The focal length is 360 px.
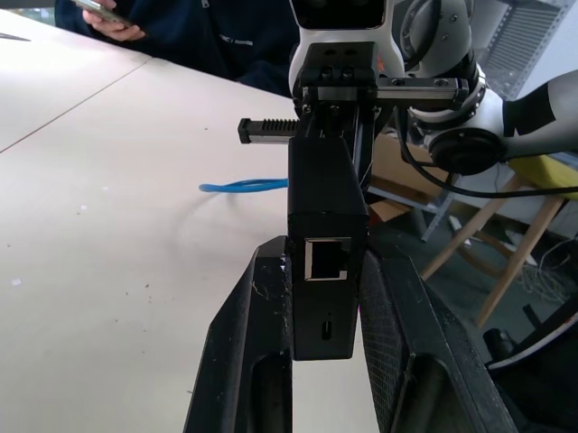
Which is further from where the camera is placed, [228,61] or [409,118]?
[228,61]

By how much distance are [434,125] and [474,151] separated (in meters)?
0.045

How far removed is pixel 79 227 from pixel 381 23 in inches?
10.43

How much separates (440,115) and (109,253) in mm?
300

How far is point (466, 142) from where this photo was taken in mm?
325

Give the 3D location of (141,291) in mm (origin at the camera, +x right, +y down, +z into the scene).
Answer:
(-107, 53, 255)

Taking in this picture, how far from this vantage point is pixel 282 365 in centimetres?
6.1

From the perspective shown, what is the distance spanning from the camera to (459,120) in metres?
0.316

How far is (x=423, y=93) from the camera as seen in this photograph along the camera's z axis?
15.4 centimetres

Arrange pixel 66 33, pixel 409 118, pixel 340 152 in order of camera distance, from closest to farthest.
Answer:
pixel 340 152, pixel 409 118, pixel 66 33

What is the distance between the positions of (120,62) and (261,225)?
0.462m

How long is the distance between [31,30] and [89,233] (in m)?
0.562

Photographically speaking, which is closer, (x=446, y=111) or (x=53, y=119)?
(x=446, y=111)

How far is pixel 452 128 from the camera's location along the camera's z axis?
12.75 inches

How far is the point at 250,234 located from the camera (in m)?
0.339

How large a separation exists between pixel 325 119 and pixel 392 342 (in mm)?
117

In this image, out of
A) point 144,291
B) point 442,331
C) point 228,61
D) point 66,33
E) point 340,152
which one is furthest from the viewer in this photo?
point 228,61

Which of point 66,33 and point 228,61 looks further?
point 228,61

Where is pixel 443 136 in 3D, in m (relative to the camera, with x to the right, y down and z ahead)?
(0.144, -0.076, 0.330)

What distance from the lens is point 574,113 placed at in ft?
0.946

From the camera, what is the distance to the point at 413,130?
345 mm

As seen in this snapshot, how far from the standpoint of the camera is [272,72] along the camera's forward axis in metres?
0.784

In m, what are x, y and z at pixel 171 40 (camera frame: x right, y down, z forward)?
(-0.235, -0.354, 0.700)
